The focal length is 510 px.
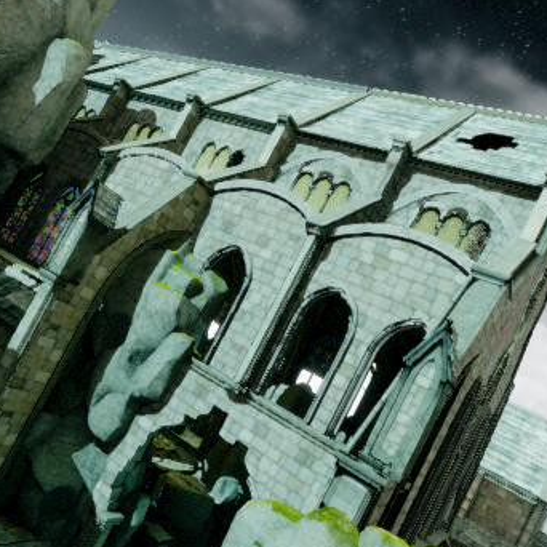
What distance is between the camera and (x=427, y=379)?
430 inches

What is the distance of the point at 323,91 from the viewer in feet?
99.1

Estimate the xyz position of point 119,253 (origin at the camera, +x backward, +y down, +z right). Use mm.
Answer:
(-18305, -686, -5612)

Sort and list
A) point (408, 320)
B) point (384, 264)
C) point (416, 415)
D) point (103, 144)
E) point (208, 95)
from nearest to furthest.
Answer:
1. point (416, 415)
2. point (408, 320)
3. point (384, 264)
4. point (103, 144)
5. point (208, 95)

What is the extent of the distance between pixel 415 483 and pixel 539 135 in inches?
680

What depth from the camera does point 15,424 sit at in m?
17.0

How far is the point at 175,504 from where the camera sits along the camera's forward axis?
26.2m

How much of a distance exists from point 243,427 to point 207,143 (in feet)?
51.9

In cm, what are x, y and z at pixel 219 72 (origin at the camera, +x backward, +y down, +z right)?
(-3431, -1309, -361)

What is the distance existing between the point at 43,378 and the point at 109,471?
433 centimetres

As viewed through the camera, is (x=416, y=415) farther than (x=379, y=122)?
No

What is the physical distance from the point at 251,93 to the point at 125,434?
2060cm

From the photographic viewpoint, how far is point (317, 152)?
24091 millimetres

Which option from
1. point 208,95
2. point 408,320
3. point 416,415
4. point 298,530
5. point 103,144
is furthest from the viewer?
point 208,95

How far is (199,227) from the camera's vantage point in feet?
69.0

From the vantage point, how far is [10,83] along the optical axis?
21.9 meters

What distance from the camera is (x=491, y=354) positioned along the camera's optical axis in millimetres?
18300

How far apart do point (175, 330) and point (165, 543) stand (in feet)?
35.1

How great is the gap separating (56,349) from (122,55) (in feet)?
96.0

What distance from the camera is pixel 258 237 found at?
775 inches

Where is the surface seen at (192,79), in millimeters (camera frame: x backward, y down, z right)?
(-33205, -12308, -5235)

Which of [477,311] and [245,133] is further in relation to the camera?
[245,133]

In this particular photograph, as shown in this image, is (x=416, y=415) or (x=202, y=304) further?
(x=202, y=304)
